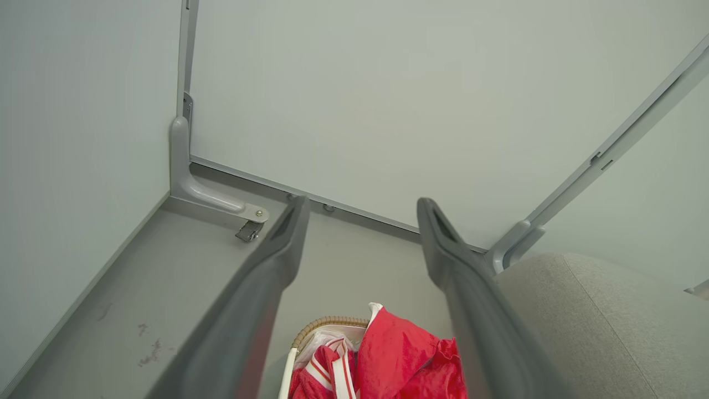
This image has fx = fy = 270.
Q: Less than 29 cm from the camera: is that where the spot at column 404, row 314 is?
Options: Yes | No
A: No
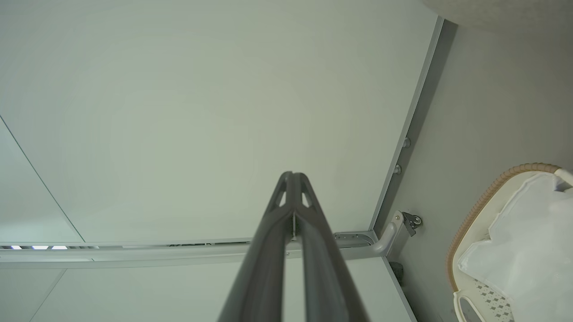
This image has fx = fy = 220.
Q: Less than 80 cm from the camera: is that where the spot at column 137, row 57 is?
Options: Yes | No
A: Yes
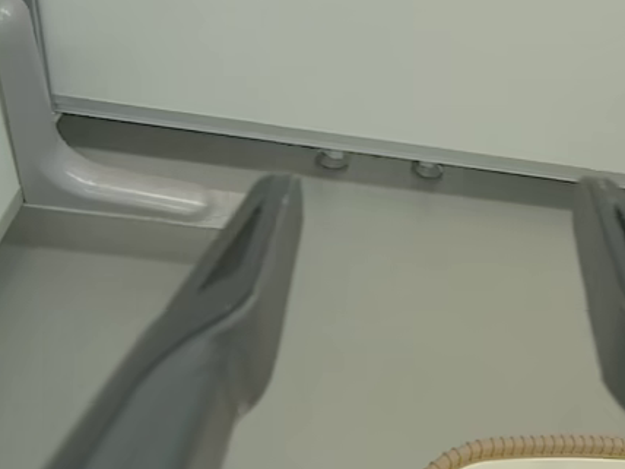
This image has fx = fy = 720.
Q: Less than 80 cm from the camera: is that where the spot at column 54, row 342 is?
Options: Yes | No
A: Yes
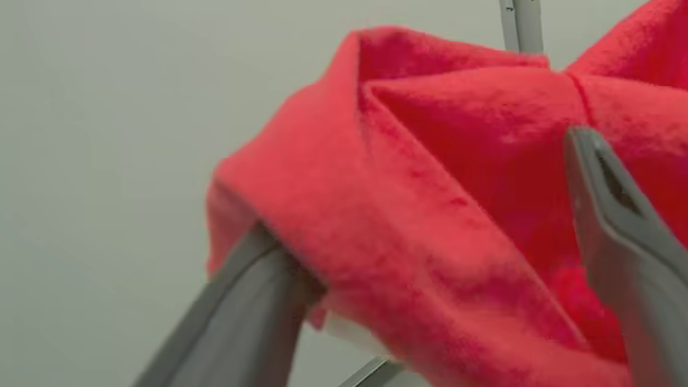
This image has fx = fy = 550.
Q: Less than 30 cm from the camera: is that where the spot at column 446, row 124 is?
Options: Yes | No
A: Yes
